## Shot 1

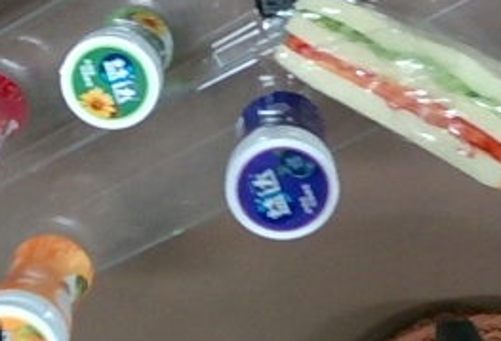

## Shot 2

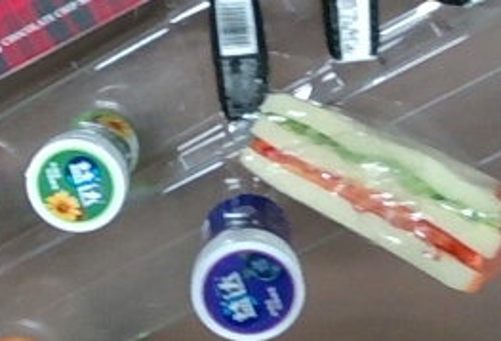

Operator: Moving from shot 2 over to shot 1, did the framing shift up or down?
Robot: down
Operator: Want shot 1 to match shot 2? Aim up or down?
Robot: up
